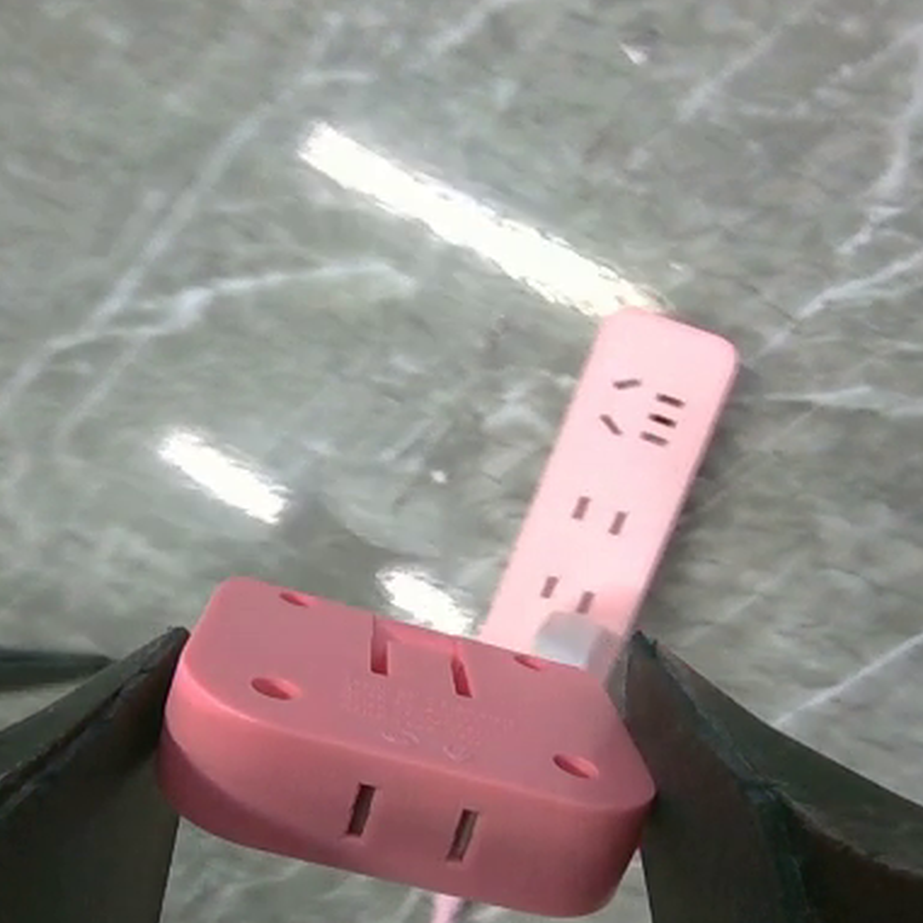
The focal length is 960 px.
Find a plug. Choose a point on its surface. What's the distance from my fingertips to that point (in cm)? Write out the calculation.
Where the fingertips would meet: pixel (407, 661), depth ≈ 14.9 cm
Plug: pixel (345, 740), depth ≈ 10.9 cm
Forward = object depth - fingertip depth = 10.9 - 14.9 = -4.0 cm
Right of the fingertips ≈ -0.6 cm
Down from the fingertips ≈ 0.4 cm
Straight-line distance = sqrt(forward^2 + right^2 + down^2) = sqrt((-4.0)^2 + (-0.6)^2 + 0.4^2) = 4.1 cm
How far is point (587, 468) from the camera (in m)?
0.307
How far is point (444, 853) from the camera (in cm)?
11.2
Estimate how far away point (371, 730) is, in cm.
11.3
